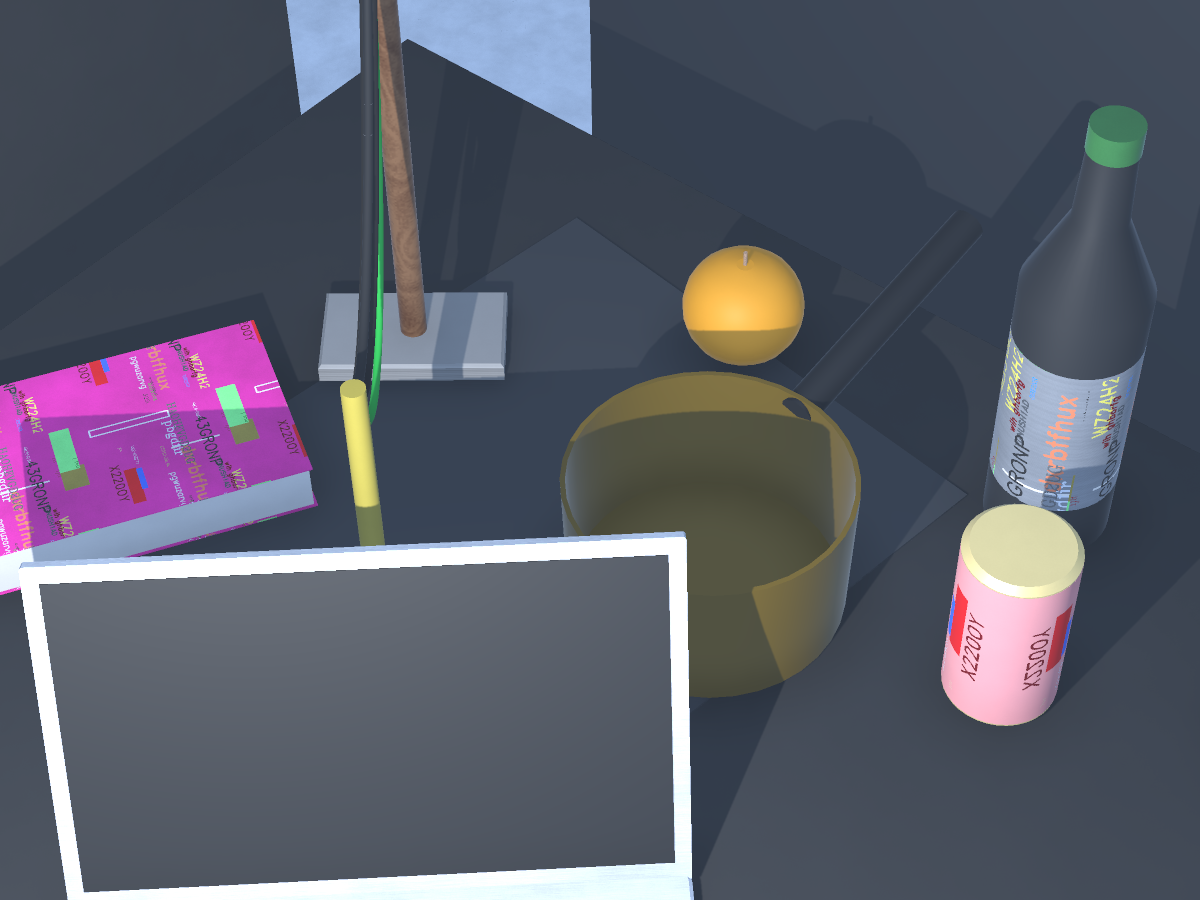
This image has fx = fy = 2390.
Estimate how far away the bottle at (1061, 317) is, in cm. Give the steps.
Actual size ≈ 7.4 cm
Edge pixels: (1014, 307), (1147, 336)
Size in pixels = √((1147 - 1014)² + (336 - 307)²) = 136 px
Depth = focal length × actual size / size in pixels = 2390 × 7.4 / 136 = 130.0 cm
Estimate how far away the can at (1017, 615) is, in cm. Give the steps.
Actual size ≈ 6.5 cm
Edge pixels: (951, 604), (1070, 624)
Size in pixels = √((1070 - 951)² + (624 - 604)²) = 121 px
Depth = focal length × actual size / size in pixels = 2390 × 6.5 / 121 = 128.4 cm
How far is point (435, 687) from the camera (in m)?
1.213
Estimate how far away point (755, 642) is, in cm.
132.7
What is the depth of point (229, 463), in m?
1.442
